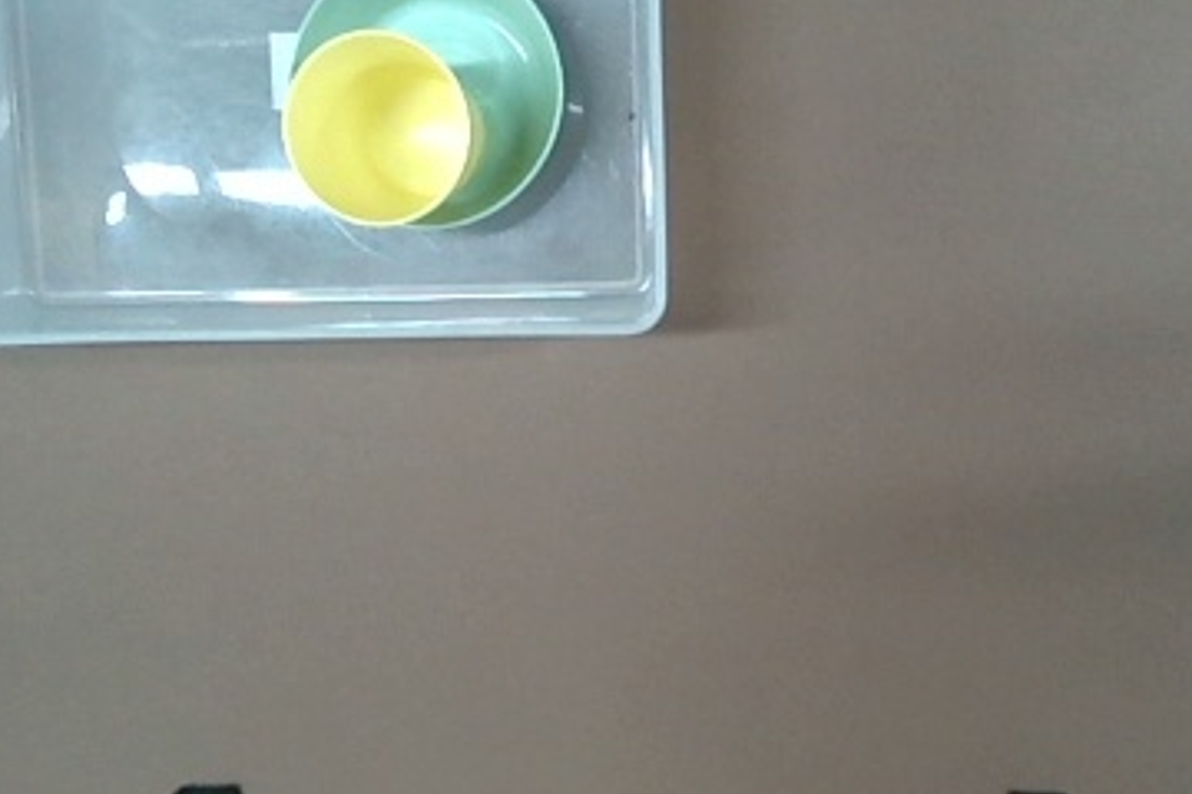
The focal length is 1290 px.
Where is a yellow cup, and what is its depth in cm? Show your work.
Location: (382, 130)
Edge pixels: (309, 57), (450, 198)
Size in the image = √((450 - 309)² + (198 - 57)²) = 199 px
Physical size ≈ 7.5 cm
Depth = focal length × physical size / size in the image = 1290 × 7.5 / 199 = 48.6 cm
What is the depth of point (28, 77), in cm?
59.7
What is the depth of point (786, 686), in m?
0.627
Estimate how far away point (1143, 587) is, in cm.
61.8
